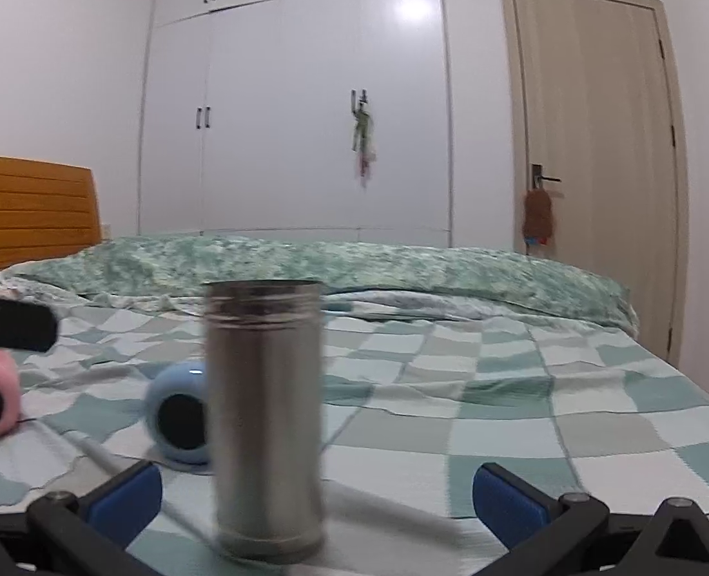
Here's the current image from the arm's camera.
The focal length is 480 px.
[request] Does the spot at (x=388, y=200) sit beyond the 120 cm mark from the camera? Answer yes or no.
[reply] yes
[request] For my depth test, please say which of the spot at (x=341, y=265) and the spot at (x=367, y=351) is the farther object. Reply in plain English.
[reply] The spot at (x=341, y=265) is further away.
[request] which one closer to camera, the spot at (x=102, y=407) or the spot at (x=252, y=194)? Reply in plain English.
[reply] The spot at (x=102, y=407) sits closer.
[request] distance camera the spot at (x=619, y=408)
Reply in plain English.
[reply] Roughly 43.2 cm from the viewpoint.
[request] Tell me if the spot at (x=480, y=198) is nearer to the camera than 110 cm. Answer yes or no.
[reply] no
